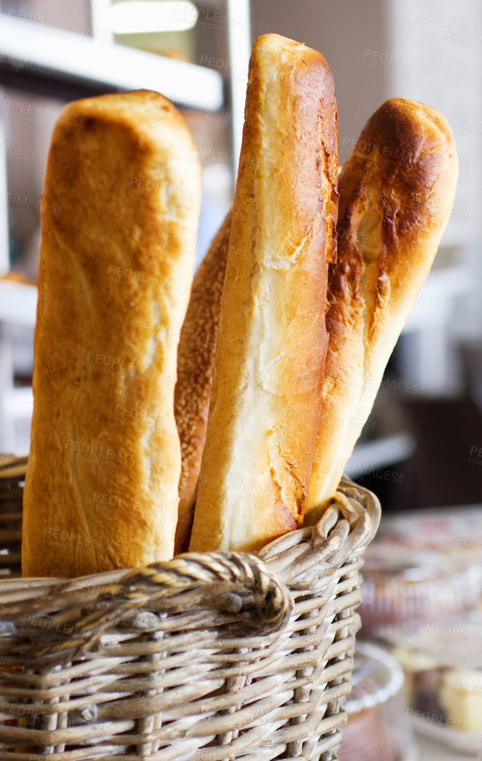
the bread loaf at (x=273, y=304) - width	67 mm.
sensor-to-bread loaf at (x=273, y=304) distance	589 mm.
